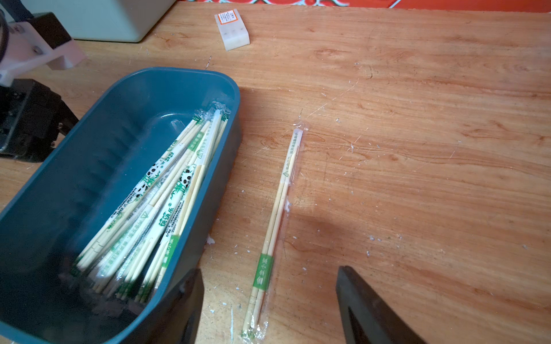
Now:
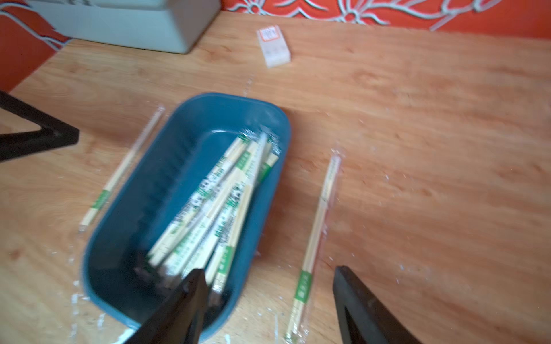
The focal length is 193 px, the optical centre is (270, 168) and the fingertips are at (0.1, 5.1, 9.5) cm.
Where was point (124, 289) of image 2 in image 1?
[41, 303]
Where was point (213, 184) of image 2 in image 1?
[160, 169]
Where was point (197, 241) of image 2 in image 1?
[138, 234]
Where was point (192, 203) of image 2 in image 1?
[134, 193]
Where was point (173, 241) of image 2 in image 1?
[108, 237]
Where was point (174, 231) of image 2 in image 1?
[111, 225]
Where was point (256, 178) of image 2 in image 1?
[207, 157]
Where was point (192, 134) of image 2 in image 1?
[138, 118]
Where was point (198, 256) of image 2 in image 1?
[139, 250]
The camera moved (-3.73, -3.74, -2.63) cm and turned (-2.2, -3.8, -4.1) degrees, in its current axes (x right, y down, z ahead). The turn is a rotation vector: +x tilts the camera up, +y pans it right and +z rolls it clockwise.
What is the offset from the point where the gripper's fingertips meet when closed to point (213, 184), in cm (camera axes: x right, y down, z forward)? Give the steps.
Same point in image 1: (160, 169)
Lens distortion: small
With the camera's turn undone = (160, 169) rotated by (2.2, 3.8, 4.1) degrees = (177, 155)
Parallax in x = 177 - 213 = -36 px
Pixels from centre = 177 - 270 = -93 px
Depth = (focal length × move right - pixels from centre × move ahead) / parallax = (193 × (-3.73) - (-93) × (-2.63)) / (-36) = (-719.89 - 244.59) / (-36) = -964.48 / (-36) = 26.8 cm
Right of the camera ≈ -7.8 cm
Down from the camera ≈ 2.1 cm
Offset = (right, down, depth) - fingertips = (-7.8, 2.1, 26.8) - (0.1, 5.1, 9.5) = (-7.9, -3.0, 17.3) cm
Between the fingers? no
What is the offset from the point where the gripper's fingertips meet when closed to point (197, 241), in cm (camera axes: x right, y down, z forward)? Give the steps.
Same point in image 1: (138, 234)
Lens distortion: small
With the camera's turn undone = (138, 234) rotated by (2.2, 3.8, 4.1) degrees = (153, 215)
Parallax in x = 153 - 197 = -44 px
Pixels from centre = 153 - 270 = -117 px
Depth = (focal length × move right - pixels from centre × move ahead) / parallax = (193 × (-3.73) - (-117) × (-2.63)) / (-44) = (-719.89 - 307.71) / (-44) = -1027.6 / (-44) = 23.4 cm
Right of the camera ≈ -8.8 cm
Down from the camera ≈ 8.3 cm
Offset = (right, down, depth) - fingertips = (-8.8, 8.3, 23.4) - (0.1, 5.1, 9.5) = (-8.9, 3.2, 13.9) cm
Between the fingers? no
